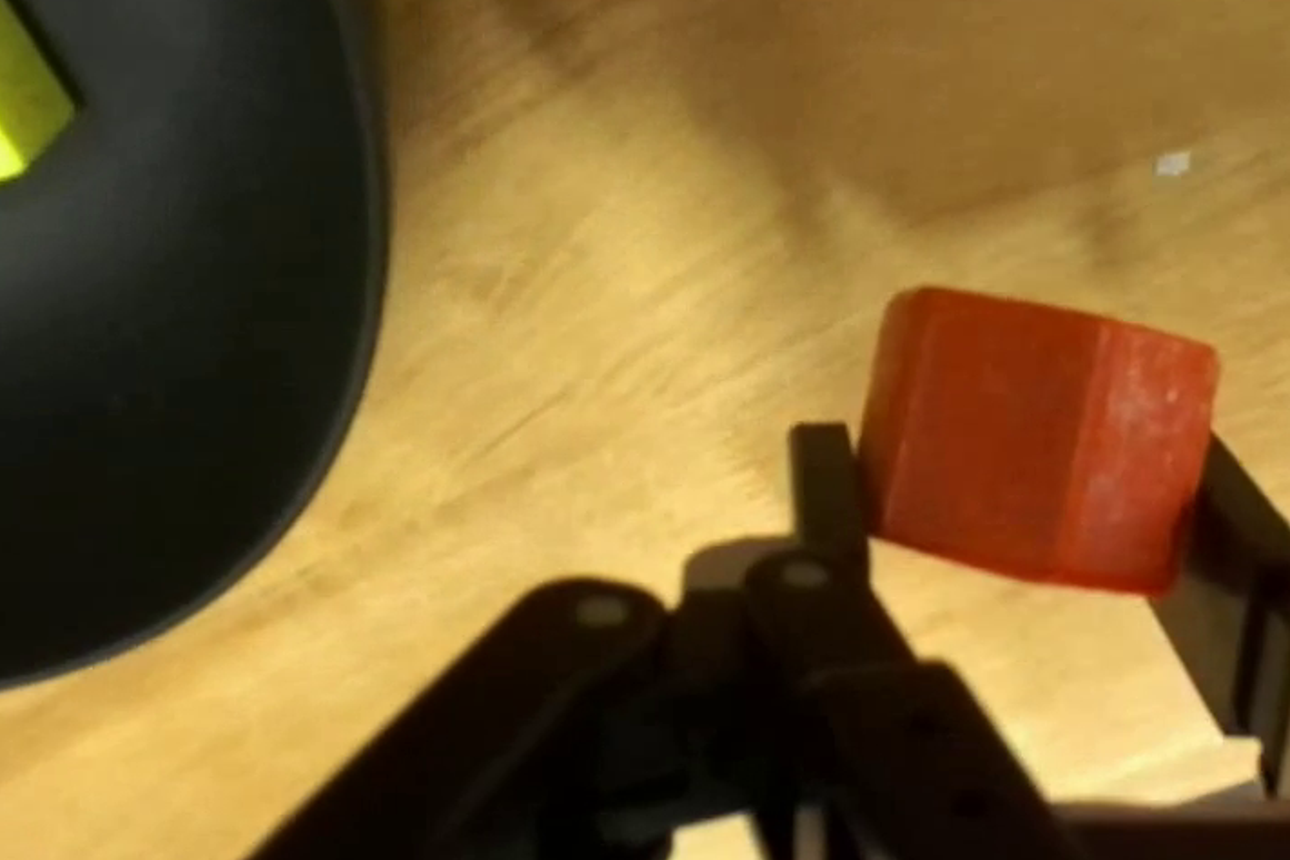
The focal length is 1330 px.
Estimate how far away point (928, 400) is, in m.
0.149
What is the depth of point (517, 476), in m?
0.238
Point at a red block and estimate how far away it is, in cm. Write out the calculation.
Position in the image: (1036, 414)
Opposite edges: (867, 407), (1200, 476)
Apparent size = √((1200 − 867)² + (476 − 407)²) = 340 px
True size ≈ 3.8 cm
Distance = focal length × true size ÷ apparent size = 1330 × 3.8 ÷ 340 = 14.9 cm
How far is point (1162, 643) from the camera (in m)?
0.263
